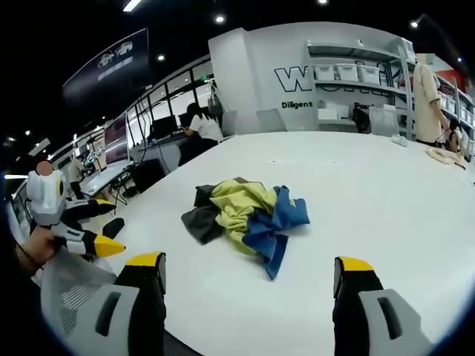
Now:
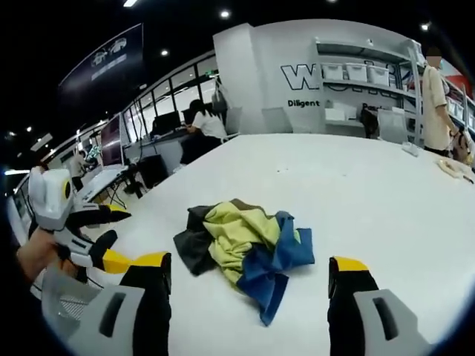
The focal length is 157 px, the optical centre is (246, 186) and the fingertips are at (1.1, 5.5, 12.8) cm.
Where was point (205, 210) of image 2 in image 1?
[211, 188]
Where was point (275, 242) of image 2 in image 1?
[274, 204]
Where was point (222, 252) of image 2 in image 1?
[228, 218]
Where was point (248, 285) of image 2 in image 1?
[253, 241]
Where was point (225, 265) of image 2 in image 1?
[231, 227]
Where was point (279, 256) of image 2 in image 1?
[278, 216]
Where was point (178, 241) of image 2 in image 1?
[186, 217]
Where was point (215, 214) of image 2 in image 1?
[221, 189]
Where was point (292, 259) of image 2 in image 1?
[289, 219]
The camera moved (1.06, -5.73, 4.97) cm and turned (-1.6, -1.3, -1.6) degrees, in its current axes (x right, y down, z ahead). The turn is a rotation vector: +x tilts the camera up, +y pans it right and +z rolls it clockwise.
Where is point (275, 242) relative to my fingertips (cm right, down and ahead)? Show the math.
In image 1: (274, 204)
Lens distortion: small
Corrected for the turn = (274, 204) rotated by (1.6, 1.3, 1.6) degrees = (277, 200)
Shift in y = 200 - 242 = -42 px
Pixels from centre = 200 - 186 = 14 px
Depth = (focal length · move down - pixels from centre · move ahead) / shift = (157 · (-5.73) - 14 · 4.97) / (-42) = (-899.61 - 69.58) / (-42) = -969.19 / (-42) = 23.1 cm
Right of the camera ≈ 4.6 cm
Down from the camera ≈ 8.7 cm
From the fingertips = (right, down, depth) - fingertips = (4.6, 8.7, 23.1) - (1.1, 5.5, 12.8) = (3.5, 3.2, 10.3) cm
Between the fingers? no
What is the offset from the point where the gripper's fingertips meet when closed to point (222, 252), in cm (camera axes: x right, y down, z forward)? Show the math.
In image 1: (228, 218)
Lens distortion: too large to triangulate
Estimated depth ≈ 23.5 cm
Right of the camera ≈ -3.9 cm
Down from the camera ≈ 10.7 cm
From the fingertips = (right, down, depth) - fingertips = (-3.9, 10.7, 23.5) - (1.1, 5.5, 12.8) = (-5.0, 5.2, 10.7) cm
Between the fingers? no
